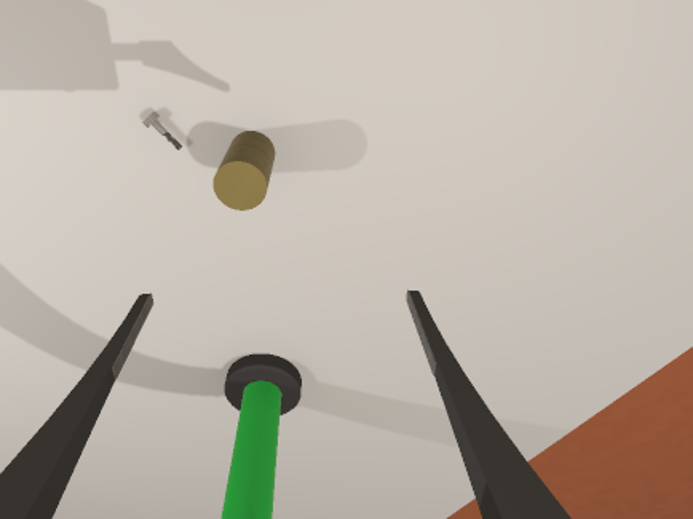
For this image, determine the depth of the bolt at x=160, y=128. Use centimetres. A rough figure will do. Number only. -> 34
Work out how far the cylinder at x=245, y=171 is from the camera's viewpoint. Use centimetres. A rough figure will do. Number only. -> 31
how far apart the cylinder at x=245, y=171 and pixel x=339, y=5
Use centimetres. A rough figure will do. Number only. -> 14
Which of pixel x=128, y=261 or pixel x=387, y=364 is the shorter distance from the camera? -> pixel x=128, y=261
If you measured from the camera, how much farther would pixel x=665, y=415 be than pixel x=179, y=144 (centimetres)? A rough figure will do. Number only. -> 159
Which one is closer up, pixel x=339, y=5 or pixel x=653, y=329? -> pixel x=339, y=5
Judging from the image, how far is the bolt at x=160, y=128 from pixel x=128, y=261 (centimetres)? A rough figure will do. Number only. -> 16
camera to pixel x=530, y=11 distance pls
Use centimetres. A rough figure will do. Number only. -> 32
